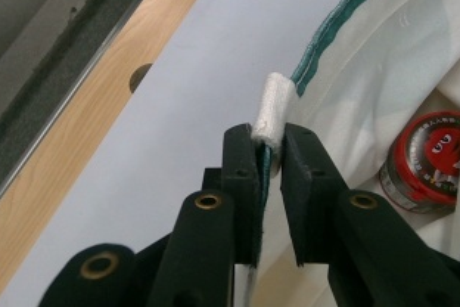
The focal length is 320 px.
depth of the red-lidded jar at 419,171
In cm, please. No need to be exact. Around 21 cm.
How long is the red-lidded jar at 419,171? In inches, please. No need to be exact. It's about 3 in long.
